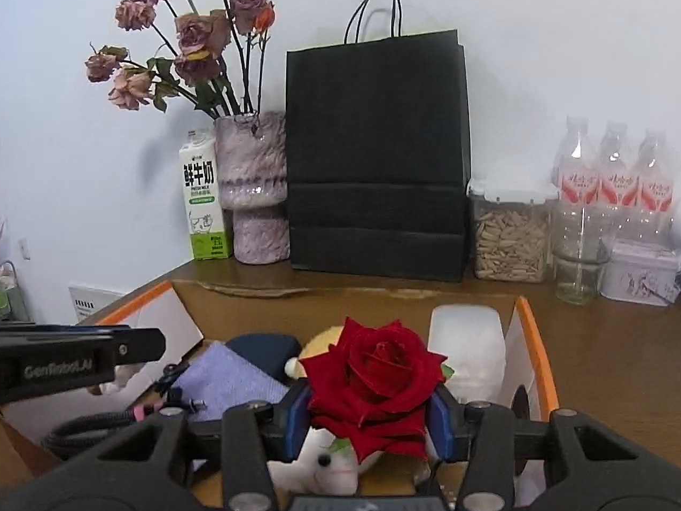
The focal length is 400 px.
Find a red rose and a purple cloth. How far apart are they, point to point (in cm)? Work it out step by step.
Red rose: pixel (372, 385), depth ≈ 12.1 cm
Purple cloth: pixel (224, 380), depth ≈ 27.0 cm
Offset in the image plane ≈ 11.1 cm
Depth offset = 27.0 − 12.1 = 14.9 cm
Distance = √(offset in the image plane² + depth offset²) = √(11.1² + 14.9²) = 18.6 cm
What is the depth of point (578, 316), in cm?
41.1
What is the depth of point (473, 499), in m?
0.058
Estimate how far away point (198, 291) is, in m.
0.369
